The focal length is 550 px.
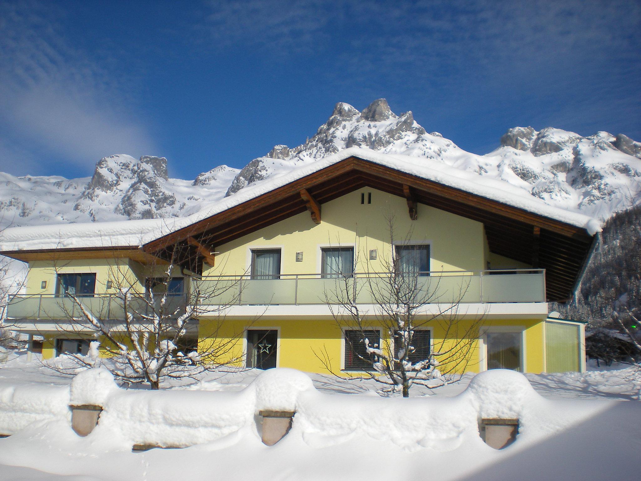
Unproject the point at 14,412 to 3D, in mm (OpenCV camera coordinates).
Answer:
(-4021, 2256, 7266)

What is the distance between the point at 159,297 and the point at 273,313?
14.0 feet

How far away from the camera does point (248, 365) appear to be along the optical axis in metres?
14.7

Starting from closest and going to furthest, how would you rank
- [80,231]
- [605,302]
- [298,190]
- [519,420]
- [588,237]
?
1. [519,420]
2. [588,237]
3. [298,190]
4. [80,231]
5. [605,302]

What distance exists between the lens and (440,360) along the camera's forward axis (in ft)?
41.7

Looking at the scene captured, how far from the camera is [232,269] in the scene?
52.1ft

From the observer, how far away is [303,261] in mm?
15406

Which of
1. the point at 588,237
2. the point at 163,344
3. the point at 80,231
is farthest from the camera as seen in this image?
the point at 80,231

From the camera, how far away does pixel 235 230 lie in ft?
52.3

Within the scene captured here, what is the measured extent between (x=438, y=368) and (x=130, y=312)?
8.33m

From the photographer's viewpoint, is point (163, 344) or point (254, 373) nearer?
point (163, 344)

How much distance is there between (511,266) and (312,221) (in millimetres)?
6281

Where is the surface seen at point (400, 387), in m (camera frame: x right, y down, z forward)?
(1.48, 2.71, 10.23)

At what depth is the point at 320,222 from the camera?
15.6m

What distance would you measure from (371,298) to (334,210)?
10.8ft

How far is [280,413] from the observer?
6.03m

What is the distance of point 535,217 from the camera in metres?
12.3

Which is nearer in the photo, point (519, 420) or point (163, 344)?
point (519, 420)

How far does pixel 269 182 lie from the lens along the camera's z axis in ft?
47.4

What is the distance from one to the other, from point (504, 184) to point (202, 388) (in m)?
8.39

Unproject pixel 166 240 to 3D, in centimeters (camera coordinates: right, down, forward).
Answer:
(-399, 0, 1427)

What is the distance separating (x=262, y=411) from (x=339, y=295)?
25.5ft

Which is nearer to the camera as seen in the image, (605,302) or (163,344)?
(163,344)
